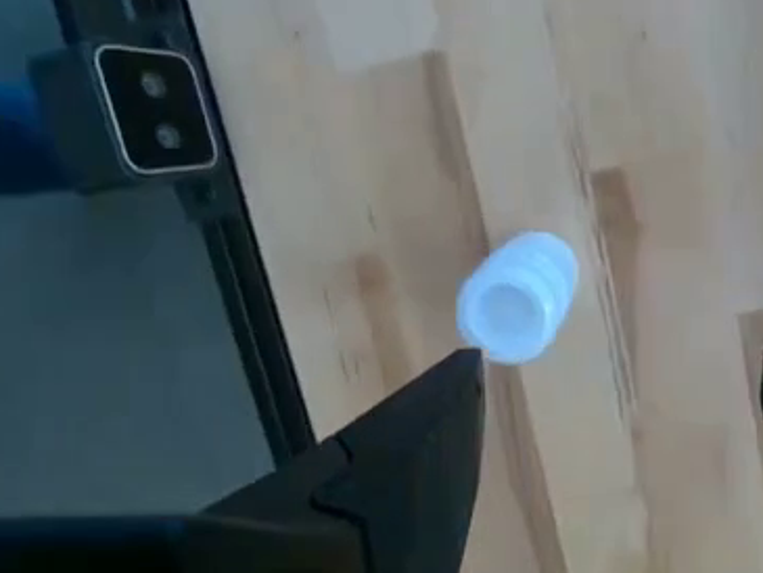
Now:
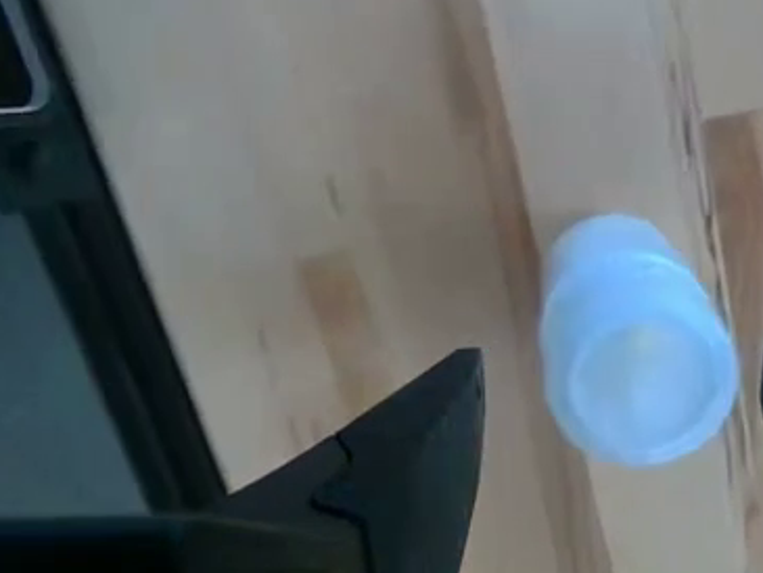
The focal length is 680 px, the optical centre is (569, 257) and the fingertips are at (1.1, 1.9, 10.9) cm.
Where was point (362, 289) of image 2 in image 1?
[387, 272]
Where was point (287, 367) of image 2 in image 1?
[340, 318]
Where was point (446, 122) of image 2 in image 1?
[435, 174]
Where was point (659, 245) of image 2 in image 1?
[565, 253]
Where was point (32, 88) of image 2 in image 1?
[212, 154]
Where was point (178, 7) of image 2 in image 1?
[289, 106]
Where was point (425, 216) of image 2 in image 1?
[424, 229]
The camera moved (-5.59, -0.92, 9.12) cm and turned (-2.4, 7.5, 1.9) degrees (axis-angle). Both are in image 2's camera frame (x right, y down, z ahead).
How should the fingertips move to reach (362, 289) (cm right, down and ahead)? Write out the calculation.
Same point in image 1: (387, 272)
Lens distortion: small
Corrected for the turn = (387, 272) rotated by (2.4, -7.5, -1.9) degrees = (288, 251)
Parallax in x = 288 - 362 = -74 px
Pixels from centre = 288 - 569 = -281 px
Depth = (focal length * move right - pixels from centre * move ahead) / parallax = (680 * (-5.59) - (-281) * 9.12) / (-74) = (-3801.2 - (-2562.72)) / (-74) = -1238.48 / (-74) = 16.7 cm
Right of the camera = (x - centre x) * depth / focal length = (362 - 569) * 16.7 / 680 = -5.1 cm
Down from the camera = (y - centre y) * depth / focal length = (289 - 257) * 16.7 / 680 = 0.8 cm
From the fingertips = (right, down, depth) - fingertips = (-5.1, 0.8, 16.7) - (1.1, 1.9, 10.9) = (-6.2, -1.1, 5.8) cm
Between the fingers? no
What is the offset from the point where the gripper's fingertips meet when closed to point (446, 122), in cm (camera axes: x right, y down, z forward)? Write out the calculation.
Same point in image 1: (435, 174)
Lens distortion: small
Corrected for the turn = (435, 174) rotated by (2.4, -7.5, -1.9) degrees = (335, 148)
Parallax in x = 335 - 446 = -111 px
Pixels from centre = 335 - 569 = -234 px
Depth = (focal length * move right - pixels from centre * move ahead) / parallax = (680 * (-5.59) - (-234) * 9.12) / (-111) = (-3801.2 - (-2134.08)) / (-111) = -1667.12 / (-111) = 15.0 cm
Right of the camera = (x - centre x) * depth / focal length = (446 - 569) * 15.0 / 680 = -2.7 cm
Down from the camera = (y - centre y) * depth / focal length = (122 - 257) * 15.0 / 680 = -3.0 cm
From the fingertips = (right, down, depth) - fingertips = (-2.7, -3.0, 15.0) - (1.1, 1.9, 10.9) = (-3.8, -4.9, 4.1) cm
Between the fingers? no
